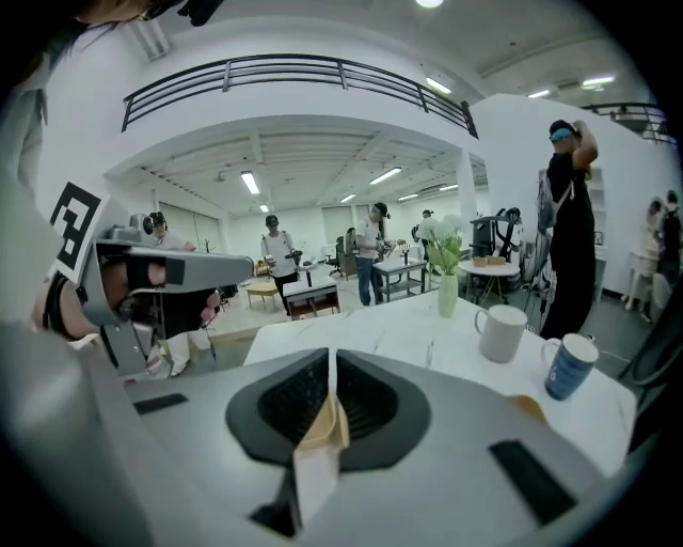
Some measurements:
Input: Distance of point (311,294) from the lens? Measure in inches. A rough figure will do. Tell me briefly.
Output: The camera sees point (311,294) at a depth of 70 inches.
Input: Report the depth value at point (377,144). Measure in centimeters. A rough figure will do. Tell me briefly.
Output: Point (377,144) appears at a camera distance of 218 centimeters.
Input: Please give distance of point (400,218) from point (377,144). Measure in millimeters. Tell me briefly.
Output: The actual distance between point (400,218) and point (377,144) is close to 3219 millimeters.
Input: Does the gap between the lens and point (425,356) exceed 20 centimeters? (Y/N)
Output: Y
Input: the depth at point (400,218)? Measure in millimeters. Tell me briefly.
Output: Measured from the camera, point (400,218) is 4995 millimeters away.
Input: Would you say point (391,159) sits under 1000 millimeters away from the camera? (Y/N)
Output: N
